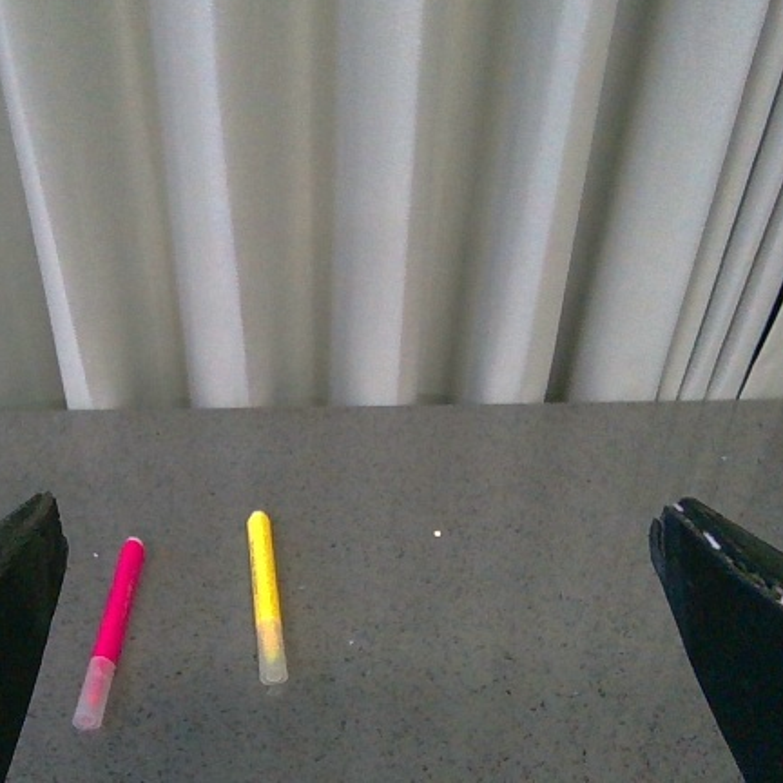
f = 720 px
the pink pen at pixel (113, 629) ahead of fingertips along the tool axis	21.2 centimetres.
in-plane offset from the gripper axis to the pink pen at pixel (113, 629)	11.3 centimetres to the left, 28.5 centimetres down.
